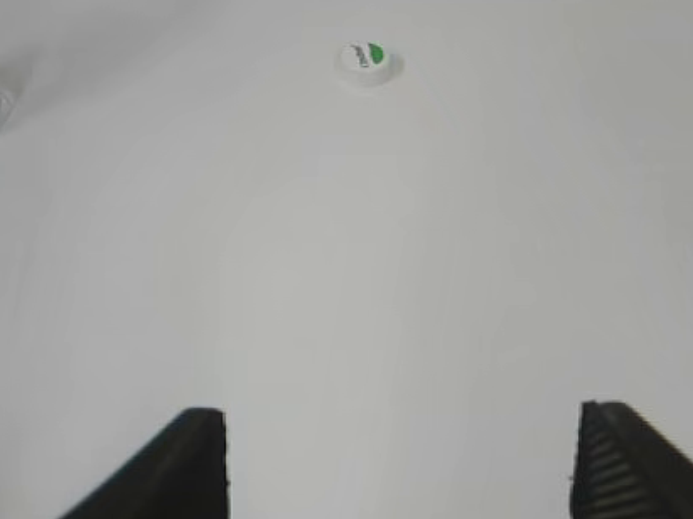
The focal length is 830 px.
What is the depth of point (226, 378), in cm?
40.1
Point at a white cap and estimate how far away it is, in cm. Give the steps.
Pixel: (366, 66)
Endpoints: (338, 64), (393, 64)
Size in the image = 393 - 338 = 55 px
Real size ≈ 3.6 cm
Distance = focal length * real size / size in the image = 830 * 3.6 / 55 = 54.3 cm
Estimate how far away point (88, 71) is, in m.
0.535
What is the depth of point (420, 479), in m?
0.373
